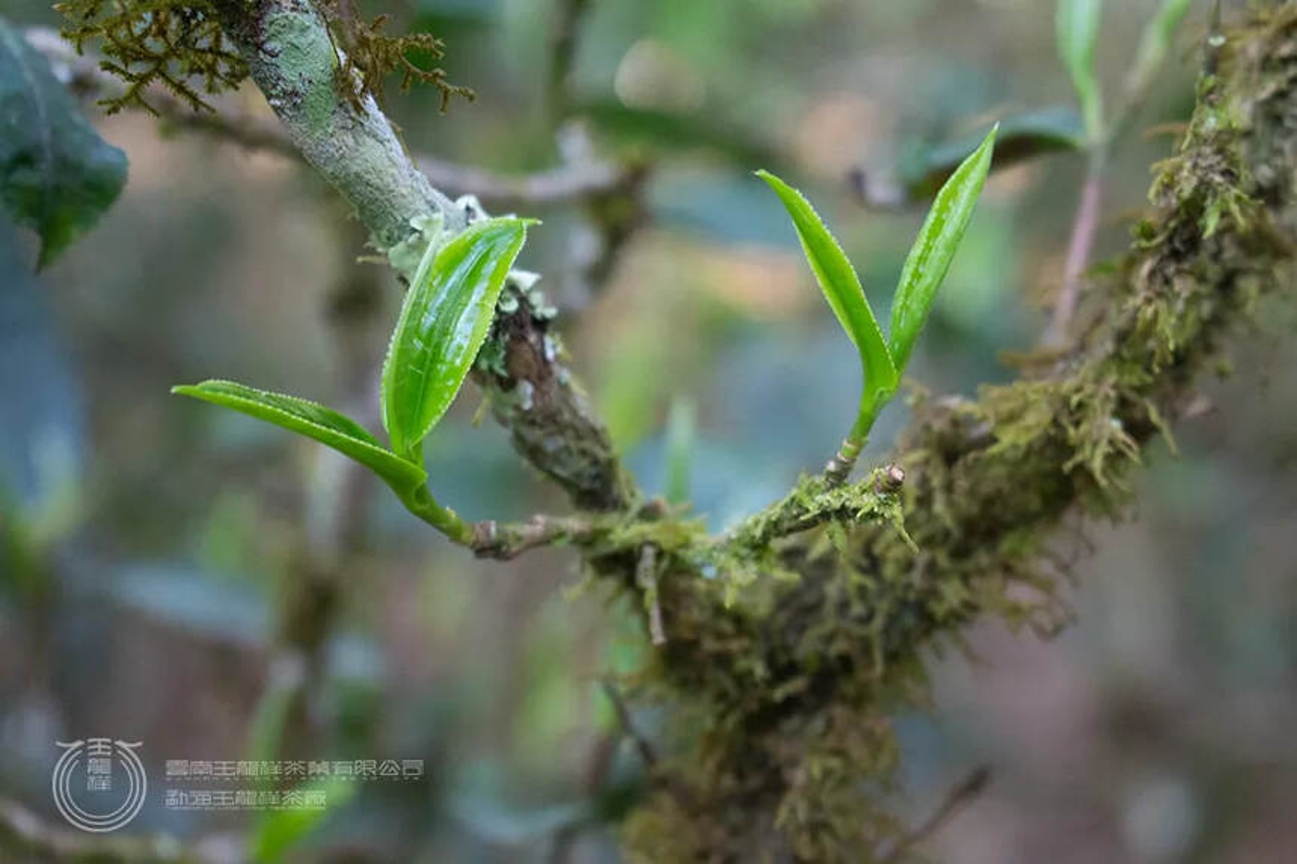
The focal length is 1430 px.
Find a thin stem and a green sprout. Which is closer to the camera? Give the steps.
Thin stem: at (1079, 249), depth: about 21.0 cm
Green sprout: at (905, 297), depth: about 15.2 cm
Comparison: 15.2 < 21.0
Closer to the camera: green sprout
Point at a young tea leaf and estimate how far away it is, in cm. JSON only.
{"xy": [312, 427], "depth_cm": 14.5}
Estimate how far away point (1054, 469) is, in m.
0.18
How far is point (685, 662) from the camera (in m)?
0.20
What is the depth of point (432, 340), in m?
0.15
